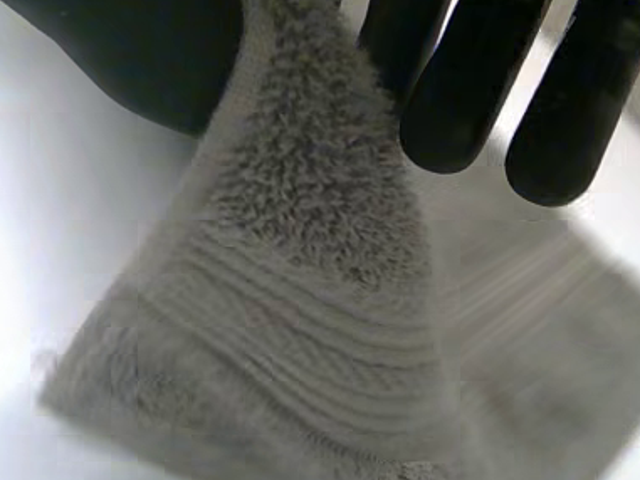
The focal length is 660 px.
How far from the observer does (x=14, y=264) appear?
8.92 inches

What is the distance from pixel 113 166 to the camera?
26.6 centimetres

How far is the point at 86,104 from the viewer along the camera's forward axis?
0.912 feet

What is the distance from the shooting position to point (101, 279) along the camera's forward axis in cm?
23.5

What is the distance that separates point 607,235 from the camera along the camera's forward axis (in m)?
0.448

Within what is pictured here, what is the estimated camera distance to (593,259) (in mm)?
404

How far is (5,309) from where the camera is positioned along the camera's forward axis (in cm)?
21.6
